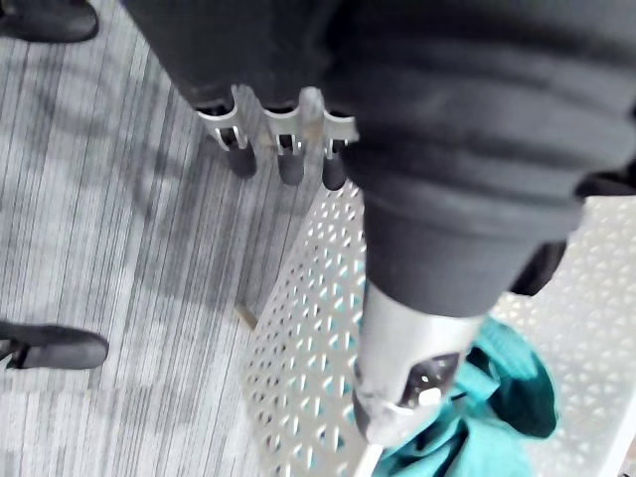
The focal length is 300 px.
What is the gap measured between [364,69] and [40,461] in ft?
2.693

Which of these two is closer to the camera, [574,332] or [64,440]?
[574,332]

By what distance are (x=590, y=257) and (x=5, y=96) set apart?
763 mm

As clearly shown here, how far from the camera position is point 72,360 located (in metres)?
0.506

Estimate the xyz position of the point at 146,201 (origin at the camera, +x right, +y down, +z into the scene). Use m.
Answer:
(-0.317, -0.081, 0.534)

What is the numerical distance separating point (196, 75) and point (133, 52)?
1.854 ft

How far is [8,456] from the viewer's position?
1.652 ft

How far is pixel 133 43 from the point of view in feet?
1.583

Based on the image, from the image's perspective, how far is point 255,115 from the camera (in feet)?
1.949

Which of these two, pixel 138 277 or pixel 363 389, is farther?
pixel 138 277

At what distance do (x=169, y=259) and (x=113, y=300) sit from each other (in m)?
0.114

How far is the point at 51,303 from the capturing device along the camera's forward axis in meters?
0.497

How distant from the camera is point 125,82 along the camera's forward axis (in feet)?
1.601

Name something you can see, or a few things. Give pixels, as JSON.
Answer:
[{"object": "perforated wall", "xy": [299, 378]}, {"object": "teal garment", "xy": [487, 398]}]

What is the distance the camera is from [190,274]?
593 millimetres

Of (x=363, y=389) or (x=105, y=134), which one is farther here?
(x=105, y=134)

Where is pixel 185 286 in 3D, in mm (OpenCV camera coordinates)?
(-277, 78, 593)

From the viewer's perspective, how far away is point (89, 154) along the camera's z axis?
1.588ft
